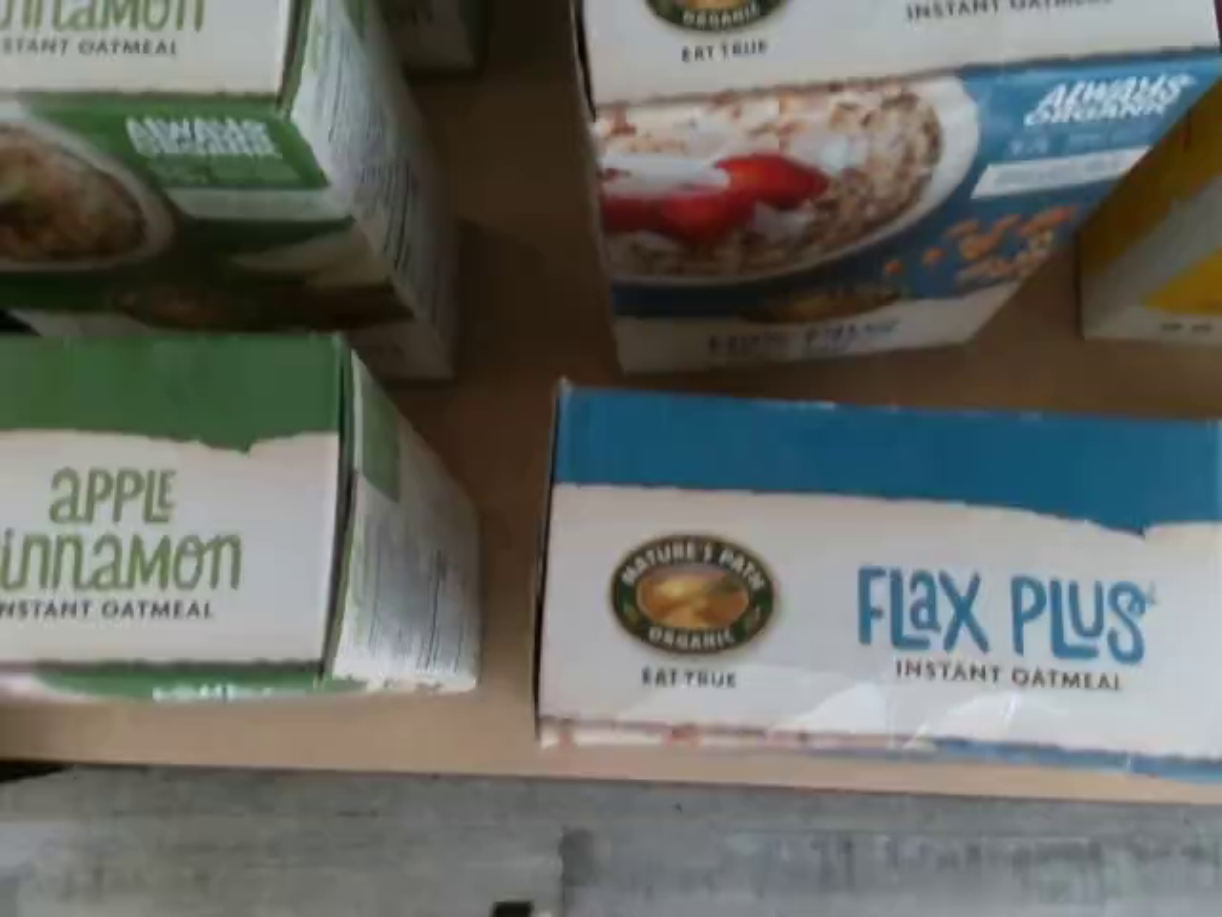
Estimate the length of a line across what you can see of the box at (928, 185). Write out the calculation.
Physical size ≈ 12.4 cm
Endpoints: (598, 185), (1112, 185)
Size in the image = 1112 - 598 = 514 px
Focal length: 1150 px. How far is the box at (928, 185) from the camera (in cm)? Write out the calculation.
Depth = focal length · physical size / size in the image = 1150 · 12.4 / 514 = 27.7 cm
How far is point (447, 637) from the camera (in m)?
0.332
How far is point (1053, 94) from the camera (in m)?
0.229
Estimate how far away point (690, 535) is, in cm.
20.7
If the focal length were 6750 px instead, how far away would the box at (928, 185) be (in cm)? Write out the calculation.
Depth = focal length · physical size / size in the image = 6750 · 12.4 / 514 = 162.8 cm
